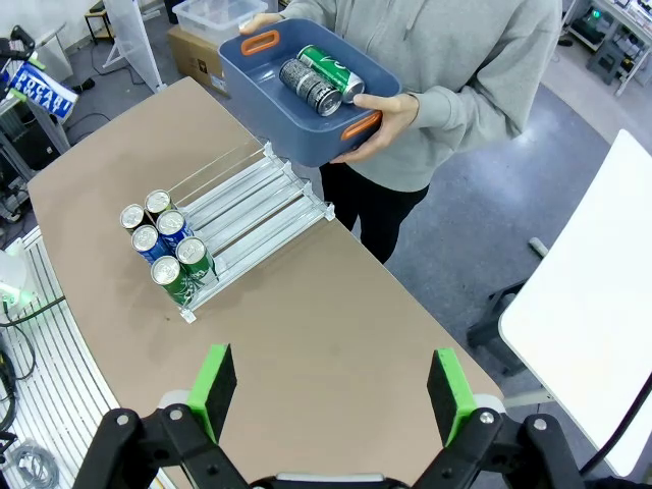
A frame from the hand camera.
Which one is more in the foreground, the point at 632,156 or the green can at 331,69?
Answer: green can at 331,69
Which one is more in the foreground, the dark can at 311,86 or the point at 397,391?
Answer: dark can at 311,86
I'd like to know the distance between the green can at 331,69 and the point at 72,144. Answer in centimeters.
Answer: 224
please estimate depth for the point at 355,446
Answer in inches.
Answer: 24
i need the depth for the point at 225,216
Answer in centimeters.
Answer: 77
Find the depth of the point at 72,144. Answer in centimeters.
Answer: 196
